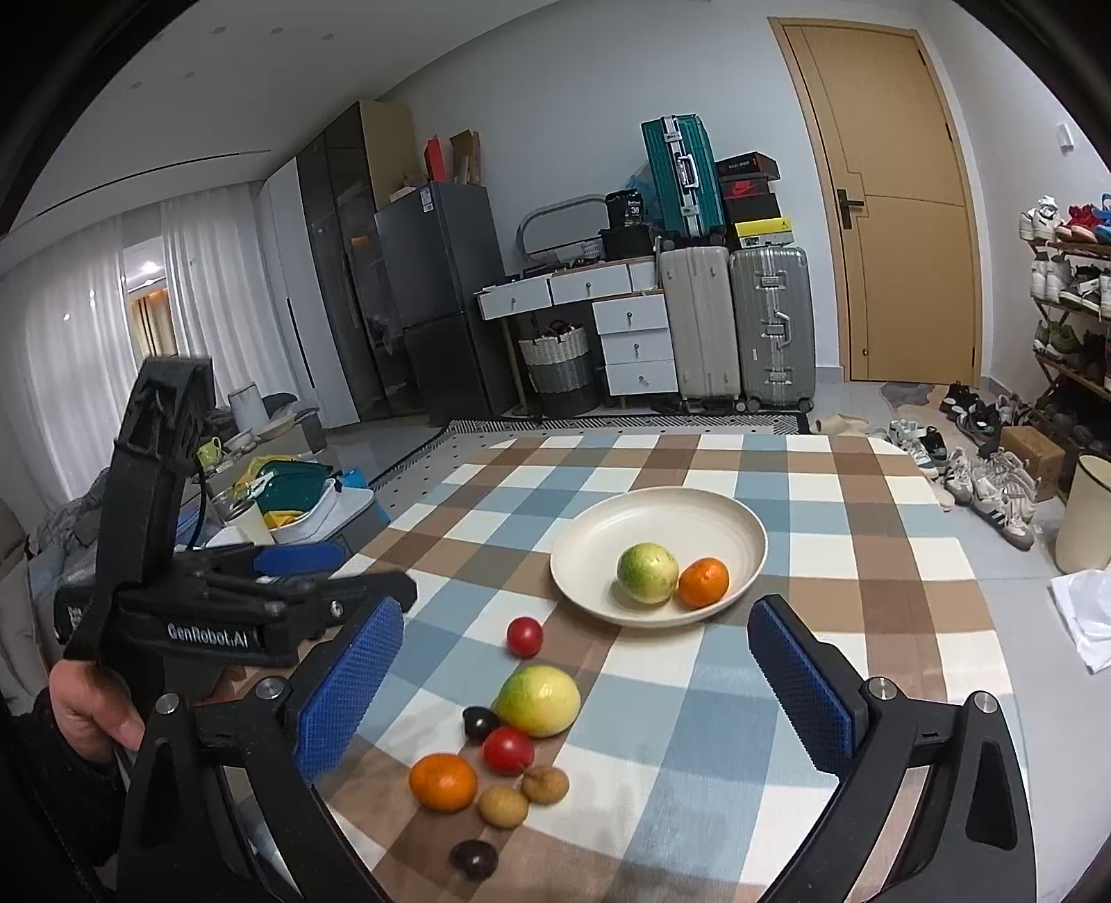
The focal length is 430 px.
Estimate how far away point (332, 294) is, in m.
2.525
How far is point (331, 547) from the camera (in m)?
0.233
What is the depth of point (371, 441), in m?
2.715
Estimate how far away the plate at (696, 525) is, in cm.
38.8
